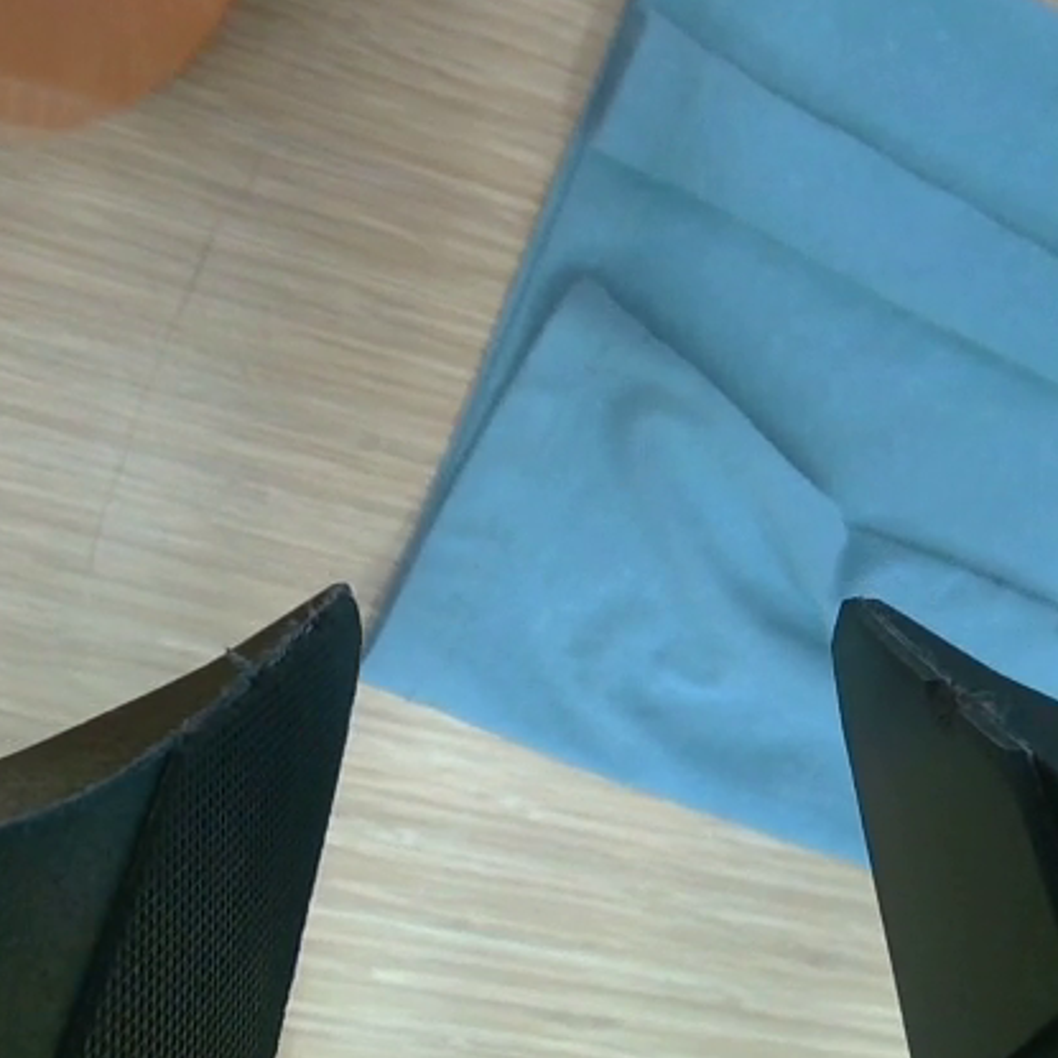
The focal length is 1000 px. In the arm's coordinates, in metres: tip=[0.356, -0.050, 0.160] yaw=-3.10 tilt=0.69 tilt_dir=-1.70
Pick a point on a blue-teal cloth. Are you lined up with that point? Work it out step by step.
Blue-teal cloth: pixel (916, 304)
Spot straight below the gripper: (539, 454)
Error right in the image: about 0.112 m
Error up in the image: about 0.042 m
Image right, in the arm's axes = (cos(yaw), sin(yaw)) = (cos(-3.10), sin(-3.10)) = (-0.999, -0.042)
Image up, in the arm's axes = (-sin(yaw), cos(yaw)) = (0.042, -0.999)
Move = error right * image right + error up * image up = 0.112 * (-0.999, -0.042) + 0.042 * (0.042, -0.999) = (-0.110, -0.047) m
Target = tip + move = (0.356, -0.050) + (-0.110, -0.047) = (0.246, -0.097) m
Distance to move = sqrt((-0.110)^2 + (-0.047)^2) = 0.120 m
Lined up (within 0.02 m)? 0.120 >= 0.02, so no
